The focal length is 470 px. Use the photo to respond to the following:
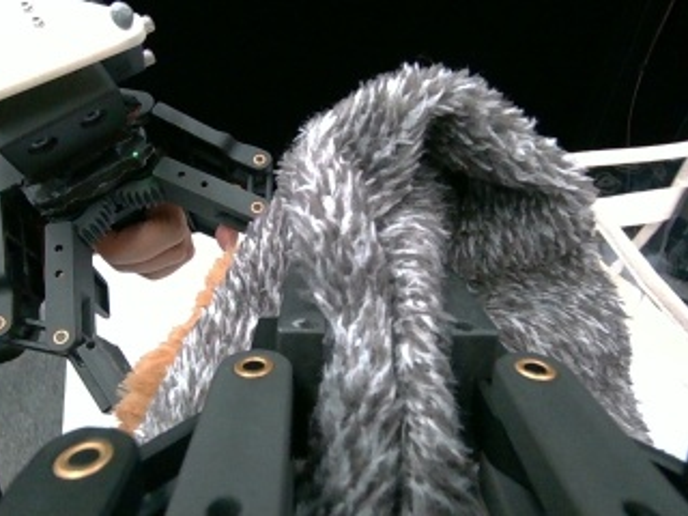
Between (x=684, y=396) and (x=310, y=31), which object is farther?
(x=310, y=31)

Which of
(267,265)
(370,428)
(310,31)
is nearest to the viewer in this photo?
(370,428)

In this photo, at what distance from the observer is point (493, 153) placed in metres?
0.091

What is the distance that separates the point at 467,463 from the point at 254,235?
5.9 cm

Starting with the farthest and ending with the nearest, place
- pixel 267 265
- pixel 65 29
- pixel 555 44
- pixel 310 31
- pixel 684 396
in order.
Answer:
pixel 555 44 → pixel 310 31 → pixel 684 396 → pixel 65 29 → pixel 267 265

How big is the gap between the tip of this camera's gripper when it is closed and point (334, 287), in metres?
0.035

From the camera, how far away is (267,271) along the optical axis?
0.095m

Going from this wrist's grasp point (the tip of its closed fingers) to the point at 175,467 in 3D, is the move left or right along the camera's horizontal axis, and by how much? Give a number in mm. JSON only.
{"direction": "left", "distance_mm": 27}

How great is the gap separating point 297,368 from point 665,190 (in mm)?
389

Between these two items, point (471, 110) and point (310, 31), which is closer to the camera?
point (471, 110)

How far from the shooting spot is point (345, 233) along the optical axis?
0.260 feet

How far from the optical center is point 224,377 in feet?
0.218

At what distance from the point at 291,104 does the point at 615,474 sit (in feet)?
3.773

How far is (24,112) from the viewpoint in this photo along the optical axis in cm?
13.9

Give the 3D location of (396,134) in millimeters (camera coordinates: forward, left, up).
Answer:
(86, -10, 23)

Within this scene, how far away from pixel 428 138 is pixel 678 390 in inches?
17.36

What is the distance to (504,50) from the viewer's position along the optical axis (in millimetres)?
1209

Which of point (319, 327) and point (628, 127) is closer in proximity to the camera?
point (319, 327)

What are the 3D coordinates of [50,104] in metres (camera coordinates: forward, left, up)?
(0.142, 0.093, 0.049)

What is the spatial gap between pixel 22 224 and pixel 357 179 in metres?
0.157

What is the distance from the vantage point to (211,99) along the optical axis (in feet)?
3.491

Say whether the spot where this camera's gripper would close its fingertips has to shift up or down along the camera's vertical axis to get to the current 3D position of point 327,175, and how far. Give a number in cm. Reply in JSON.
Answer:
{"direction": "up", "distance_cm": 2.1}

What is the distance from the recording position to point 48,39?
4.94 inches

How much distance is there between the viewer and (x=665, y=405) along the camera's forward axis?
0.401 meters

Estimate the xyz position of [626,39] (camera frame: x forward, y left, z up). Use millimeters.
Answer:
(1261, -743, 575)

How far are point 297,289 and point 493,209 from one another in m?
0.047

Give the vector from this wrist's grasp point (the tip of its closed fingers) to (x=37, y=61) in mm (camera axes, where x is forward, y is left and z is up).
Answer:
(12, 88, 61)
